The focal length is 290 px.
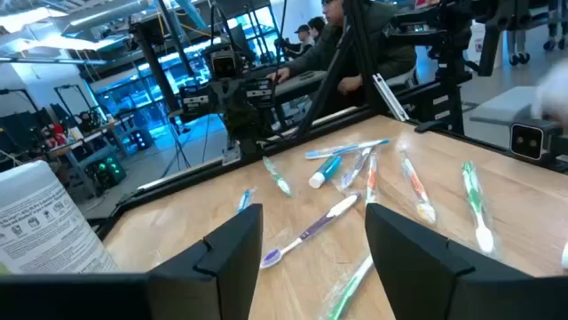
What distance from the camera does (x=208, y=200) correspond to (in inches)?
24.58

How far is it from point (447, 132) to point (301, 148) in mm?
333

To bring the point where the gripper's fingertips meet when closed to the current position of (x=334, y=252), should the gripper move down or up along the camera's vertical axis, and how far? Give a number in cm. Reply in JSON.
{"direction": "down", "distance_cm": 9.0}

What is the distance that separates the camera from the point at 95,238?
40.6 centimetres

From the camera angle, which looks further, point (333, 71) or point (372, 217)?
point (333, 71)

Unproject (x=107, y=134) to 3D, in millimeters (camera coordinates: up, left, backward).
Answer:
(464, 2939, -4698)

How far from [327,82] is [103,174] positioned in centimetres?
462.5

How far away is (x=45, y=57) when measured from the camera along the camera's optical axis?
433.9 centimetres

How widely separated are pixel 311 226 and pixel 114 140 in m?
5.290

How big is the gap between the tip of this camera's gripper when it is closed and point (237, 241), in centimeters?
4.2

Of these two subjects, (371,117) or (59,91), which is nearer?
(371,117)

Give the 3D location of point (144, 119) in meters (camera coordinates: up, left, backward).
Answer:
(0.751, 2.468, -4.968)

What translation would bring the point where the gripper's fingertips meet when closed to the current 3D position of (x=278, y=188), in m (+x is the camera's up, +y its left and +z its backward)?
(-0.030, 0.026, -0.456)

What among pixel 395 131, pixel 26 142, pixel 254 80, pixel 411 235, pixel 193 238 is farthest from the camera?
pixel 26 142

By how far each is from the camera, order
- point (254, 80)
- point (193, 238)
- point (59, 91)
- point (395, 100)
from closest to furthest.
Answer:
point (193, 238)
point (254, 80)
point (395, 100)
point (59, 91)

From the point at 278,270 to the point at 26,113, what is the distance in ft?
17.052

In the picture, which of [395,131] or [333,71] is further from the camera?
[333,71]

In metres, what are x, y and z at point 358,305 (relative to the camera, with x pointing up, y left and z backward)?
(-0.136, -0.069, -0.274)

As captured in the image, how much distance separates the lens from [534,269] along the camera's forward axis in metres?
0.247

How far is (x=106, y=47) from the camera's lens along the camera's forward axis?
469.7 centimetres

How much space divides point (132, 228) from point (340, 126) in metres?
0.556

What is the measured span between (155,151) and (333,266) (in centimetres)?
545.4

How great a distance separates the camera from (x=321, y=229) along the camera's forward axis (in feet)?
1.311

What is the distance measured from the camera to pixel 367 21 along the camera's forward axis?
0.687m

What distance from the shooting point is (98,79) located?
4697 mm

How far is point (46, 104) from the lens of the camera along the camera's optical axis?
432.2 centimetres

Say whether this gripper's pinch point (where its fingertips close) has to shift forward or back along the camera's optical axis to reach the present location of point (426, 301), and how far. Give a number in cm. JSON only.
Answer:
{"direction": "back", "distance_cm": 4.1}
